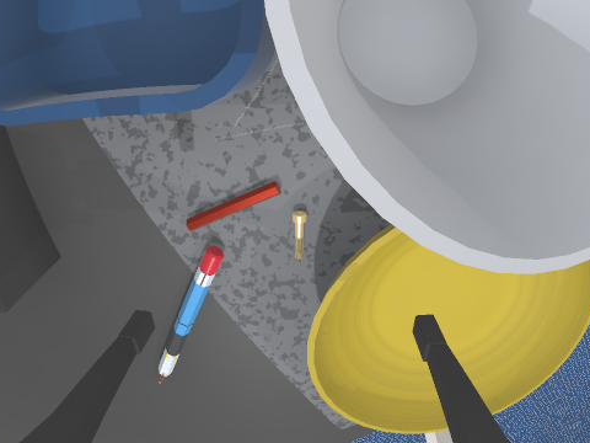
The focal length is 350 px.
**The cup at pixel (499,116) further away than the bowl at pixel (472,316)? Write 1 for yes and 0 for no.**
0

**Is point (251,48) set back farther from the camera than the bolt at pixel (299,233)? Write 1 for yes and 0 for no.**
0

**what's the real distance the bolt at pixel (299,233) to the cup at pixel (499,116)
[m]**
0.097 m

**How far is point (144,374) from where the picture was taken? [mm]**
220 mm

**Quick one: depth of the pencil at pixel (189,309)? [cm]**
17.6 cm

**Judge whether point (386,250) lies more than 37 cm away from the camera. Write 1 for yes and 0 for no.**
0

